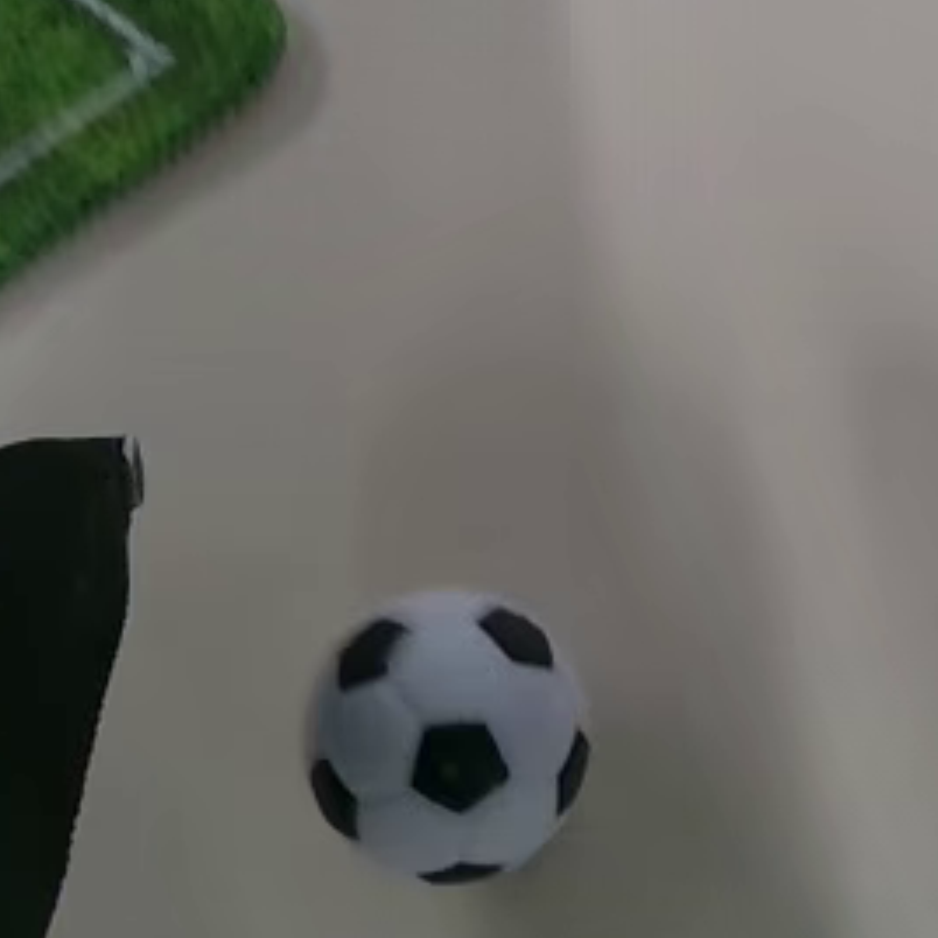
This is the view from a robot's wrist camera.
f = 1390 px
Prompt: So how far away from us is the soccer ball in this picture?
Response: 11.0 cm

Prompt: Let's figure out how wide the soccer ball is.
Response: 2.3 cm

